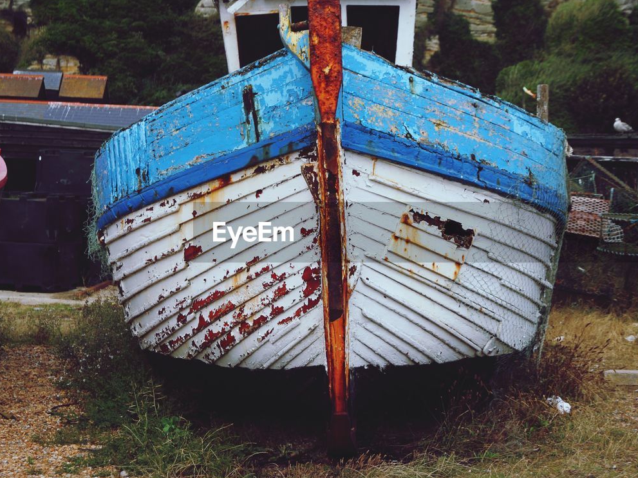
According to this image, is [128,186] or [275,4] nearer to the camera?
[128,186]

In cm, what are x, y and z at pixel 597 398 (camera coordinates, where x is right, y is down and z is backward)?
(187, 107, -474)

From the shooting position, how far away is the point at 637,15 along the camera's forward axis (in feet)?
81.6

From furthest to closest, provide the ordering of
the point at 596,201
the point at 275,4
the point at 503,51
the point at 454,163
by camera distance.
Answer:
the point at 503,51 > the point at 596,201 > the point at 275,4 > the point at 454,163

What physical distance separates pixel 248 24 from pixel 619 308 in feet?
15.9

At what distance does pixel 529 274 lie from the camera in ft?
13.8

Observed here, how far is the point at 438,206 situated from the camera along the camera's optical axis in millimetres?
3729

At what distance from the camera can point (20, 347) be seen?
20.2 ft

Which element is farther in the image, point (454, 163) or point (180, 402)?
point (180, 402)

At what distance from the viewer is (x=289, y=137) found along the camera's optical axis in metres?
3.64

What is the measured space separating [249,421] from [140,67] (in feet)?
67.6

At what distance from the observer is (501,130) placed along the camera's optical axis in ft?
12.9

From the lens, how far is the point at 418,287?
3.77 meters

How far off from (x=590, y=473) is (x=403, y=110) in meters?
2.07

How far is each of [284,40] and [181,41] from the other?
71.4 feet

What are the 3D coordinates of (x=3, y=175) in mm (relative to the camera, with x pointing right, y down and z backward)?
(-2519, -509, -5620)

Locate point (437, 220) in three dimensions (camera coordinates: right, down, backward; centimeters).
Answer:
(63, -10, -376)

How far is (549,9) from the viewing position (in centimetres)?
2923

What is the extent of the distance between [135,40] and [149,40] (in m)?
0.90

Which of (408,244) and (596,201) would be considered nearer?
(408,244)

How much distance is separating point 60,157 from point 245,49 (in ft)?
15.5

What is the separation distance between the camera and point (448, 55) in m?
26.6

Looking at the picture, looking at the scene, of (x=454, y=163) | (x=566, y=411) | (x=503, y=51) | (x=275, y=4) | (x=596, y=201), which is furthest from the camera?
(x=503, y=51)
